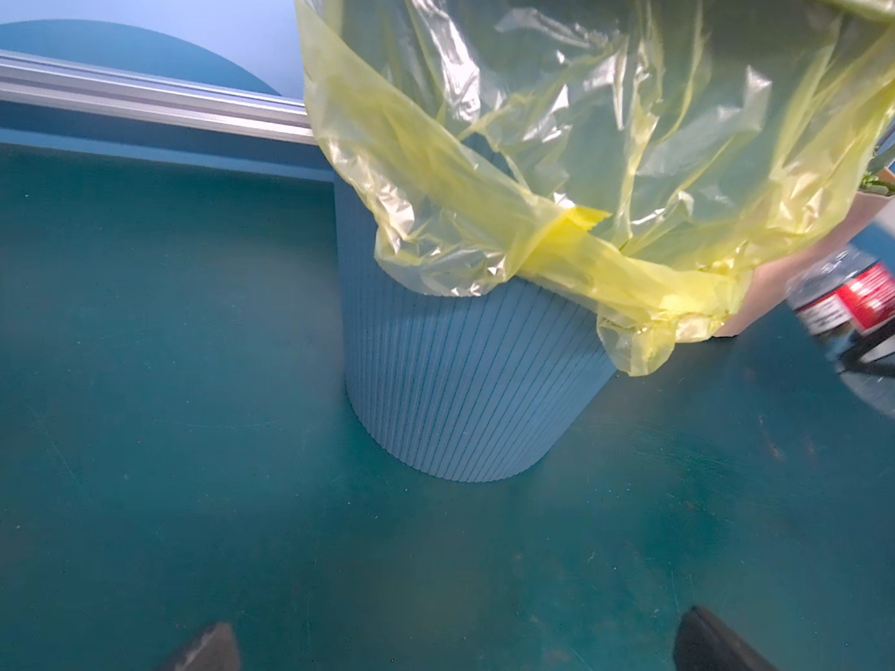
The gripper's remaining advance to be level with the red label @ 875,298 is 278 millimetres.
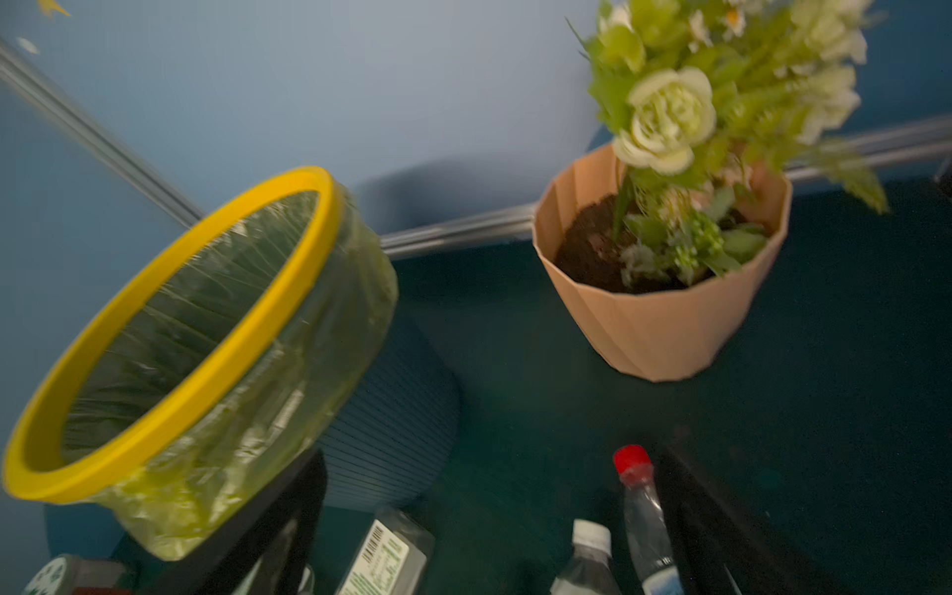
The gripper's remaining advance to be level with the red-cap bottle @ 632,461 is 142 millimetres.
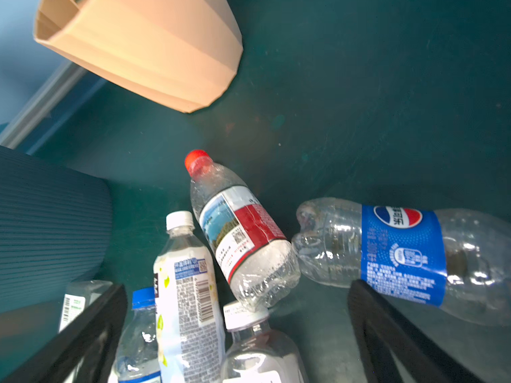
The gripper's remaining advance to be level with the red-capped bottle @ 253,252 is 66 millimetres.
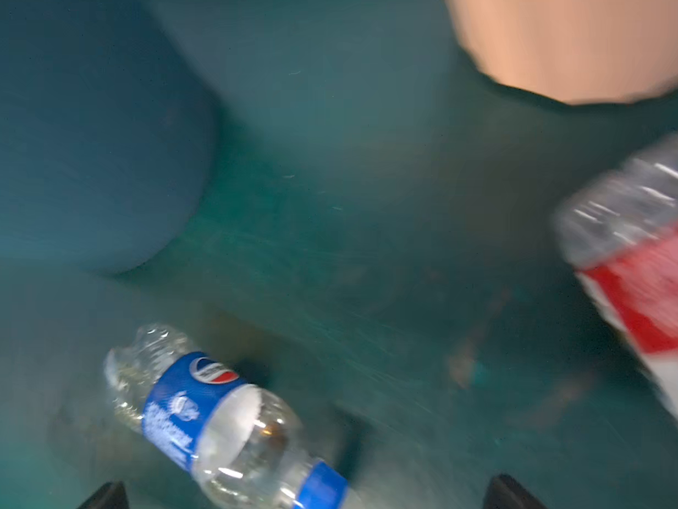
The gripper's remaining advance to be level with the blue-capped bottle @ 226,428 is 73 millimetres.
